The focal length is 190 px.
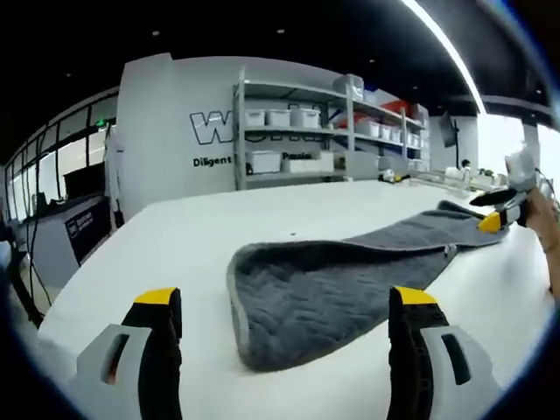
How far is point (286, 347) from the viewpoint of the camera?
117mm

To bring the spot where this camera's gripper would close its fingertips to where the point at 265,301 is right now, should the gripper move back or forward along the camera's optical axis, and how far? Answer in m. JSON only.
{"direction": "forward", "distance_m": 0.043}

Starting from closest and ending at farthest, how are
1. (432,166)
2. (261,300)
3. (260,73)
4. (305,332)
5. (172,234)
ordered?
(305,332) < (261,300) < (172,234) < (260,73) < (432,166)

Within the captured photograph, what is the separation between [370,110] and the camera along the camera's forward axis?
8.871 feet

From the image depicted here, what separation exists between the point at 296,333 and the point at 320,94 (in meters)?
2.757

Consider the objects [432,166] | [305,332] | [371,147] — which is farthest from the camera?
[432,166]

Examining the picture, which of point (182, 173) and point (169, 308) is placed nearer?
point (169, 308)

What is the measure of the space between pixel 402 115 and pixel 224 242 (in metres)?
3.877

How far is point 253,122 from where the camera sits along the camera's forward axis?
1.991m

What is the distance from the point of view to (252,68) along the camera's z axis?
2.193 m

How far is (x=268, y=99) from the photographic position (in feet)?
7.871

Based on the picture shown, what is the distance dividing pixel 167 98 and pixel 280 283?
2.708 metres

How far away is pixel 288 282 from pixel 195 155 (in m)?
2.462

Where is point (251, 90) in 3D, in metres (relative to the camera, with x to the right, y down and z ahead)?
(-0.407, -1.493, 1.970)

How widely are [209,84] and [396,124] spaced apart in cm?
394.0

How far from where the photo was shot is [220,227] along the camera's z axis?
1.395 ft

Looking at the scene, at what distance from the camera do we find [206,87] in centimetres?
200.5

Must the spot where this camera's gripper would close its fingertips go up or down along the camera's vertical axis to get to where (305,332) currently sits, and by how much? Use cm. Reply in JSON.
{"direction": "down", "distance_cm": 5.5}

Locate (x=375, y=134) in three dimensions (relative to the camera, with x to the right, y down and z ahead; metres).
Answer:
(1.515, -1.237, 2.619)

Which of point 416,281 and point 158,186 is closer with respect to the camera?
point 416,281

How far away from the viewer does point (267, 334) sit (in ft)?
0.409

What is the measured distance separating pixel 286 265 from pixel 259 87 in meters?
2.299

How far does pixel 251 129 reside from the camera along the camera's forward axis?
6.181ft

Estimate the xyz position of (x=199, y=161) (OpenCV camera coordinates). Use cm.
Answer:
(-113.7, -64.2, 225.4)

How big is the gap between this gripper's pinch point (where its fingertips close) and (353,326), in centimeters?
9.1

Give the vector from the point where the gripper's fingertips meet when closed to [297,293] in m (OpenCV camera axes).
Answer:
(0.018, 0.042, 0.065)
